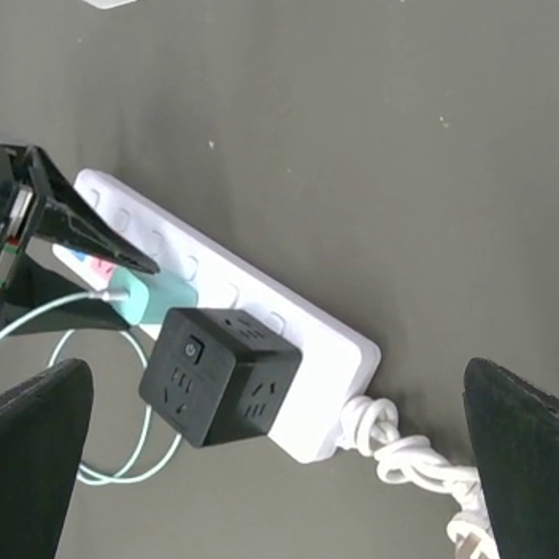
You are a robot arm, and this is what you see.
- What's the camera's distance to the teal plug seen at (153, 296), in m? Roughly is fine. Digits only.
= 0.39
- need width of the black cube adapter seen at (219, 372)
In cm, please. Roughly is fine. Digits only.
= 8
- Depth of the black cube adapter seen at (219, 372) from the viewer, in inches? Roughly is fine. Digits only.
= 13
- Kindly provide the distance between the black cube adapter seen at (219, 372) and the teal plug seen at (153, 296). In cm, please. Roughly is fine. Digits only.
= 9
